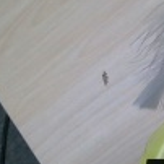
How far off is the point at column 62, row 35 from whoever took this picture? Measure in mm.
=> That's 423 mm.
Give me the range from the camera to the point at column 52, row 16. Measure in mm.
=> Looks like 433 mm.
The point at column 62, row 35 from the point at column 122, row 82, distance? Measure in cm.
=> roughly 9.1 cm
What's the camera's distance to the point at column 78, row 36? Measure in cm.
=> The depth is 41.5 cm.
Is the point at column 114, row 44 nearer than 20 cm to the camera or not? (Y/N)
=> N
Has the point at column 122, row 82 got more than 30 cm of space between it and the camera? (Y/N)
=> Y
